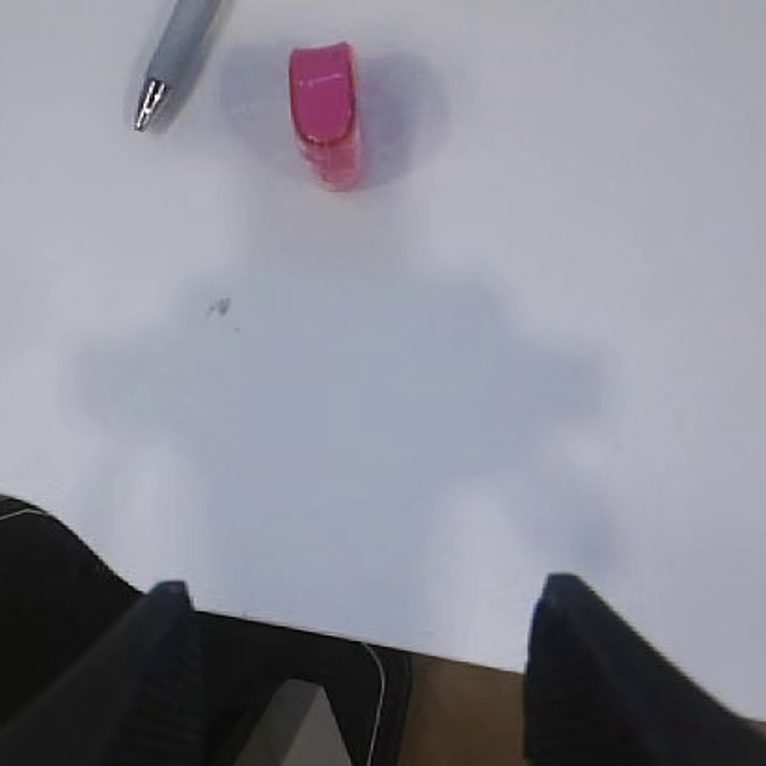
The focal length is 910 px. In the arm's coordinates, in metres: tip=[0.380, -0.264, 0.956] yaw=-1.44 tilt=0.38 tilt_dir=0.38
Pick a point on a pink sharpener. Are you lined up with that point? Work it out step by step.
Pink sharpener: at (321, 73)
Where the gripper would land: (399, 462)
Gap right in the picture ≈ -0.021 m
Gap up in the picture ≈ 0.114 m
Picture right, in the arm's axes = (cos(yaw), sin(yaw)) = (cos(-1.44), sin(-1.44)) = (0.130, -0.991)
Picture up, in the arm's axes = (-sin(yaw), cos(yaw)) = (0.991, 0.130)
Move = gap right × picture right + gap up × picture up = -0.021 × (0.130, -0.991) + 0.114 × (0.991, 0.130) = (0.110, 0.036) m
New position = tip + move = (0.380, -0.264) + (0.110, 0.036) = (0.490, -0.228) m
Length of the move = √(0.110² + 0.036²) = 0.116 m
Lined up (within 0.02 m)? 0.116 ≥ 0.02, so no
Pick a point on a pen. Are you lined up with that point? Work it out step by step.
Pen: at (164, 60)
Where the gripper would land: (399, 462)
Gap right in the picture ≈ -0.075 m
Gap up in the picture ≈ 0.127 m
Picture right, in the arm's axes = (cos(yaw), sin(yaw)) = (cos(-1.44), sin(-1.44)) = (0.130, -0.991)
Picture up, in the arm's axes = (-sin(yaw), cos(yaw)) = (0.991, 0.130)
Move = gap right × picture right + gap up × picture up = -0.075 × (0.130, -0.991) + 0.127 × (0.991, 0.130) = (0.116, 0.091) m
New position = tip + move = (0.380, -0.264) + (0.116, 0.091) = (0.496, -0.173) m
Length of the move = √(0.116² + 0.091²) = 0.147 m
Lined up (within 0.02 m)? 0.147 ≥ 0.02, so no
